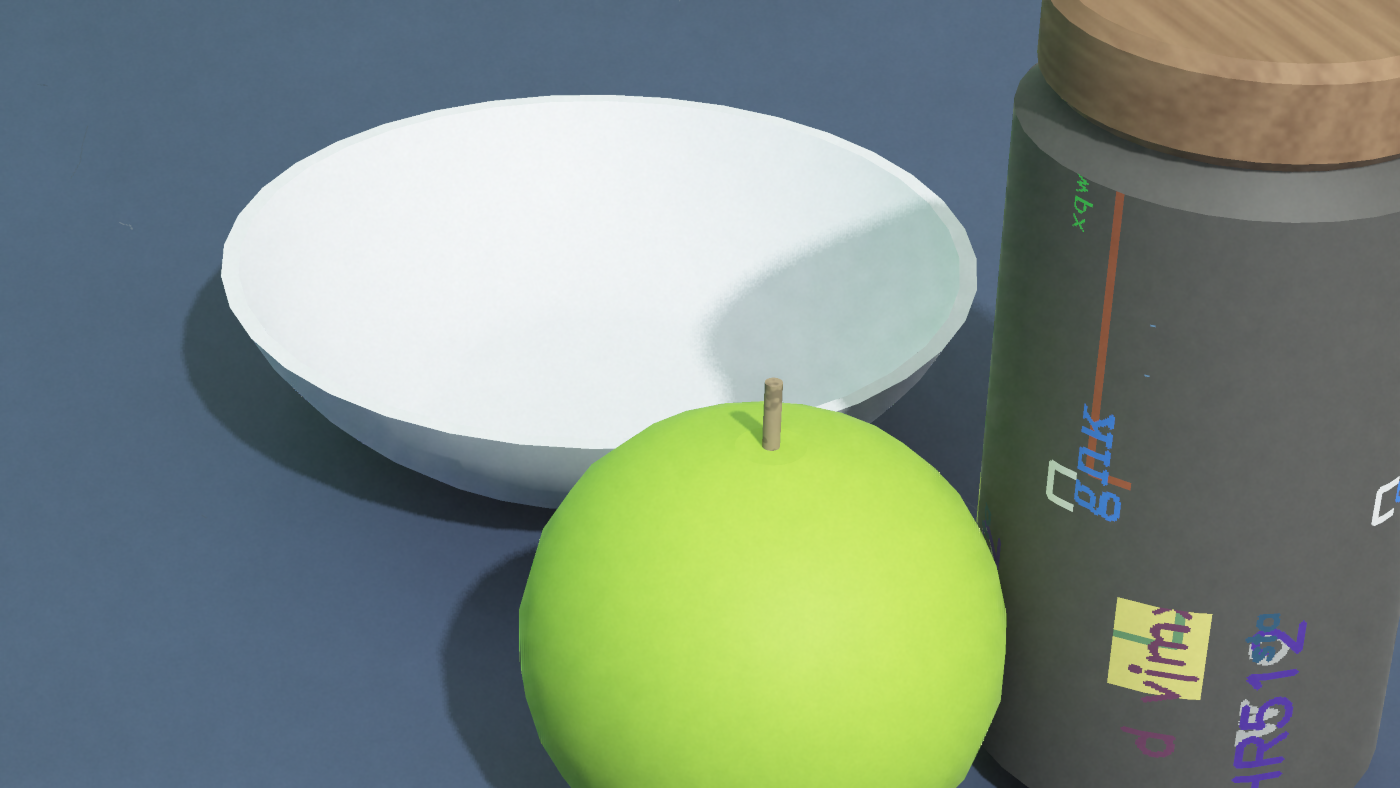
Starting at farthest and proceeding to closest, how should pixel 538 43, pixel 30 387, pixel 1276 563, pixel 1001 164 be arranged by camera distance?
pixel 538 43 → pixel 1001 164 → pixel 30 387 → pixel 1276 563

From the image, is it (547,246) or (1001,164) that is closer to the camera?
(547,246)

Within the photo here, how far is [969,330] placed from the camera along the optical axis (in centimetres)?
55.7

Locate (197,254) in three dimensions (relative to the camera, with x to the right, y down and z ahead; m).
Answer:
(-0.101, -0.028, 0.576)

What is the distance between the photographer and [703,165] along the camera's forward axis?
1.844 ft

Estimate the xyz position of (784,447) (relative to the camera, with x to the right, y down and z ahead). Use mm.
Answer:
(12, 7, 395)

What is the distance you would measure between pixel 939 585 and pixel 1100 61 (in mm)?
73

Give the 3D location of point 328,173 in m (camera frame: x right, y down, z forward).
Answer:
(-0.070, -0.041, 0.539)

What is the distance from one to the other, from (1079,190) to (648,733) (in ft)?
0.30

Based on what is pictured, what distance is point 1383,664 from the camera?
0.42m

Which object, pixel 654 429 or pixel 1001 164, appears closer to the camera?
pixel 654 429

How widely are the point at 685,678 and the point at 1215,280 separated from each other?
86 mm

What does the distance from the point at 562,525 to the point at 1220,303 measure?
95 millimetres

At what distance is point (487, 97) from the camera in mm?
644

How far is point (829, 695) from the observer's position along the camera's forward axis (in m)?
0.38

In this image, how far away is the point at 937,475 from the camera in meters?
0.41

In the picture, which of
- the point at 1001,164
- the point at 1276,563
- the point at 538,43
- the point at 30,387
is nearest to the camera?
the point at 1276,563

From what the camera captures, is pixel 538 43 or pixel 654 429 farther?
pixel 538 43

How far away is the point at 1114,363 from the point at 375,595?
146 millimetres

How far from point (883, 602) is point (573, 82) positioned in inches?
11.51

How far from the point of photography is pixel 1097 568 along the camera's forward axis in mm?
400

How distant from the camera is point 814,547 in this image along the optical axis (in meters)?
0.38

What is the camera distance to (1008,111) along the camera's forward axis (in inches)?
25.38
